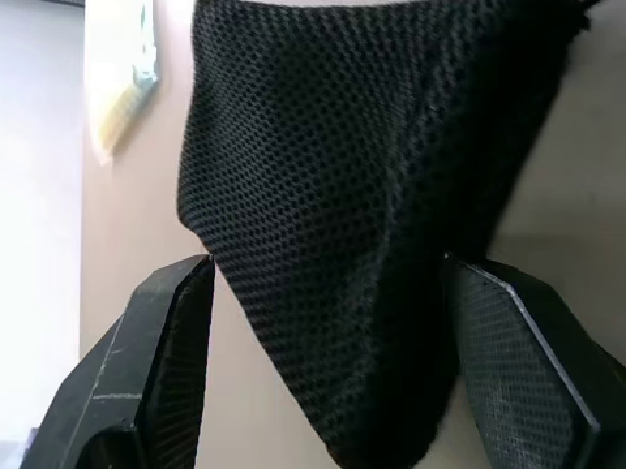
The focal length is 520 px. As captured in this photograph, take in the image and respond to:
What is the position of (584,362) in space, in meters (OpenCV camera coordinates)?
(0.034, 0.016, 0.065)

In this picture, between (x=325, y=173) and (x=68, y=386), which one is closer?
(x=68, y=386)

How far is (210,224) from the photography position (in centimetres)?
15.4

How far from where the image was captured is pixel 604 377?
0.064 meters

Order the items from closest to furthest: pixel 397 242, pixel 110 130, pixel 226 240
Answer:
pixel 397 242
pixel 226 240
pixel 110 130

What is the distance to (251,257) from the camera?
0.139 m

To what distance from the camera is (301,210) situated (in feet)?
0.410

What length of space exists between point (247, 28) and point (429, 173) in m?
0.083

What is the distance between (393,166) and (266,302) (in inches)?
2.01

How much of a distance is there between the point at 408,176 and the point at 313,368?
49 millimetres

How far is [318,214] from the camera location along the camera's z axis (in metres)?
0.121

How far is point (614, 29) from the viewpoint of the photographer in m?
0.085

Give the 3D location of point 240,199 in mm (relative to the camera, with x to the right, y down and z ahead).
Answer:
(-21, -10, 145)

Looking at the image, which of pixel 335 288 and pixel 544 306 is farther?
pixel 335 288

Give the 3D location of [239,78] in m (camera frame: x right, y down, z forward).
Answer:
(-0.021, -0.045, 0.146)

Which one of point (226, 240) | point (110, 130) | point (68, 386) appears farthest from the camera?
point (110, 130)

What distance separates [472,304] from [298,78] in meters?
0.073

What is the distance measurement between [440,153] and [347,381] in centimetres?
5.0

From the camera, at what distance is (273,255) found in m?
0.132

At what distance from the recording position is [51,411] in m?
0.060

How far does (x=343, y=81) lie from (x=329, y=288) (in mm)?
48

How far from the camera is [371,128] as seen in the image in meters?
0.112
